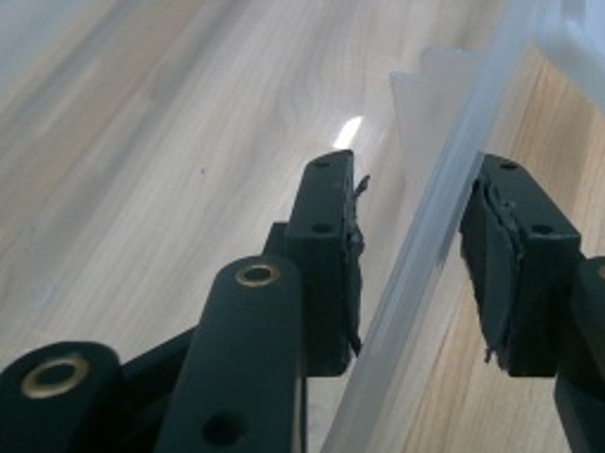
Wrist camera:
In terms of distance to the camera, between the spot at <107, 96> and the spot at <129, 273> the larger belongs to the spot at <107, 96>.
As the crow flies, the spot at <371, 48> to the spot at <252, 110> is 6.1 centimetres.
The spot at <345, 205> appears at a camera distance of 9.2 centimetres.
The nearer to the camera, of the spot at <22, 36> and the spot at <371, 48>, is the spot at <371, 48>.
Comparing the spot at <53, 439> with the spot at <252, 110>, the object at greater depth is the spot at <252, 110>.
